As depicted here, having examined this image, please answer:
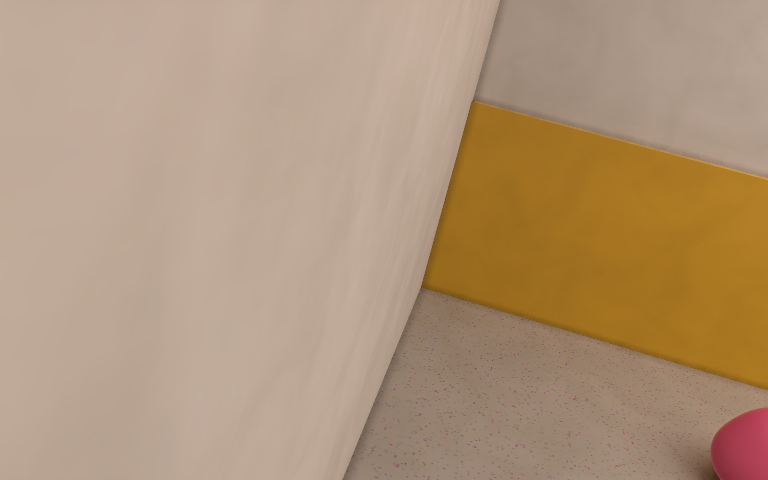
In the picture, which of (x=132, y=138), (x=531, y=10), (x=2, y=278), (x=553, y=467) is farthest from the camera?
(x=531, y=10)

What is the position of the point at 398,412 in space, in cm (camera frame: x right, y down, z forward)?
(5.6, 67.1, 276.8)

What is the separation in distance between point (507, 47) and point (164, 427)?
10.794 feet

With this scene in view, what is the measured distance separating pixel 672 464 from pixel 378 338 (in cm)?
151.1

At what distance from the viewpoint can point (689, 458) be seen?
115.70 inches

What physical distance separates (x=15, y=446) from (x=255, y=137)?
27.8 centimetres

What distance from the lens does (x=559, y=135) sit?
11.581 ft

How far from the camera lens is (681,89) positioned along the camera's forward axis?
3.427 meters

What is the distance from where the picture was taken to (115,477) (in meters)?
0.457

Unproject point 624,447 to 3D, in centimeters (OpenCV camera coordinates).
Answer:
(98.1, 84.6, 290.4)

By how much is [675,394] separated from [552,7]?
1.959 meters

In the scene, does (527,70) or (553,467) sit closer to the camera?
(553,467)

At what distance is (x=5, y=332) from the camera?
0.975ft

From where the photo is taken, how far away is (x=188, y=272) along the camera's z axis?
48.0 centimetres

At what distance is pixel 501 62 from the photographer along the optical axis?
11.662 feet

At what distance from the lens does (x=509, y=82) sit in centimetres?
357.7

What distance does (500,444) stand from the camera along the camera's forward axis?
8.941 feet

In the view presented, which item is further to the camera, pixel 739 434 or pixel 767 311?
pixel 767 311

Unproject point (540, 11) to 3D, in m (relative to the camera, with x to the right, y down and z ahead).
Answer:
(0.757, -1.106, 3.446)

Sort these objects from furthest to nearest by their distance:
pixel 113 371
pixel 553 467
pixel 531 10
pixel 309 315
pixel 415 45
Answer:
pixel 531 10 > pixel 553 467 > pixel 415 45 > pixel 309 315 > pixel 113 371

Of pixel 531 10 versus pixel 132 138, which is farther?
pixel 531 10

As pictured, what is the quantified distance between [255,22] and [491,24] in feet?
10.003

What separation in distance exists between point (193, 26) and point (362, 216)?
77.8cm
